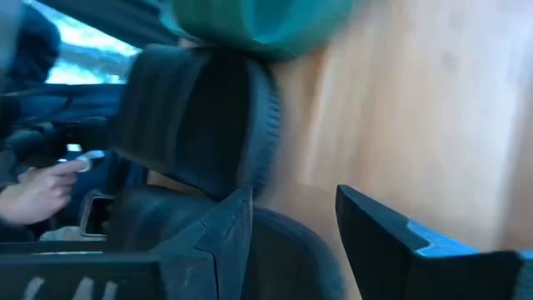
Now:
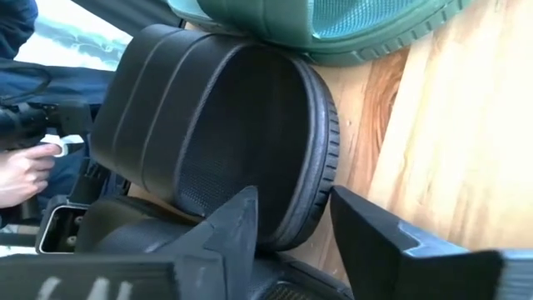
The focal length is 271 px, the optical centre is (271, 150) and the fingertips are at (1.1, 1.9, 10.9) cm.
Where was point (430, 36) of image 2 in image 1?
[340, 32]
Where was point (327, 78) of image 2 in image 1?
[277, 71]
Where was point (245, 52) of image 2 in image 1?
[214, 60]
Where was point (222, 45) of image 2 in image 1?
[201, 57]
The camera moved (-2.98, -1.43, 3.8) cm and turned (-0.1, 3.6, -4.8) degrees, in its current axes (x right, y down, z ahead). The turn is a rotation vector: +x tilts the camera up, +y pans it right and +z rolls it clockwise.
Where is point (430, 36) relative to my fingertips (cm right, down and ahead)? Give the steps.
Match in image 1: (340, 32)
Lens distortion: small
Without the rotation = (340, 32) rotated by (0.1, -3.6, 4.8) degrees = (332, 39)
Disparity in x = 332 − 430 = -98 px
Pixels from centre = 332 − 271 = 61 px
Depth = (focal length × move right − pixels from centre × move ahead) / disparity = (271 × (-2.98) − 61 × 3.8) / (-98) = (-807.58 − 231.8) / (-98) = -1039.38 / (-98) = 10.6 cm
Right of the camera = (x − centre x) × depth / focal length = (430 − 271) × 10.6 / 271 = 6.2 cm
Down from the camera = (y − centre y) × depth / focal length = (36 − 150) × 10.6 / 271 = -4.5 cm
Offset = (right, down, depth) − fingertips = (6.2, -4.5, 10.6) − (1.1, 1.9, 10.9) = (5.1, -6.4, -0.3) cm
Between the fingers? no
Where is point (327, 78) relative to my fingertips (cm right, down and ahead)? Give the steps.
Match in image 1: (277, 71)
Lens distortion: small
Without the rotation = (277, 71) rotated by (0.1, -3.6, 4.8) degrees = (267, 71)
Disparity in x = 267 − 327 = -60 px
Pixels from centre = 267 − 271 = -4 px
Depth = (focal length × move right − pixels from centre × move ahead) / disparity = (271 × (-2.98) − (-4) × 3.8) / (-60) = (-807.58 − (-15.2)) / (-60) = -792.38 / (-60) = 13.2 cm
Right of the camera = (x − centre x) × depth / focal length = (327 − 271) × 13.2 / 271 = 2.7 cm
Down from the camera = (y − centre y) × depth / focal length = (78 − 150) × 13.2 / 271 = -3.5 cm
Offset = (right, down, depth) − fingertips = (2.7, -3.5, 13.2) − (1.1, 1.9, 10.9) = (1.6, -5.4, 2.3) cm
Between the fingers? no
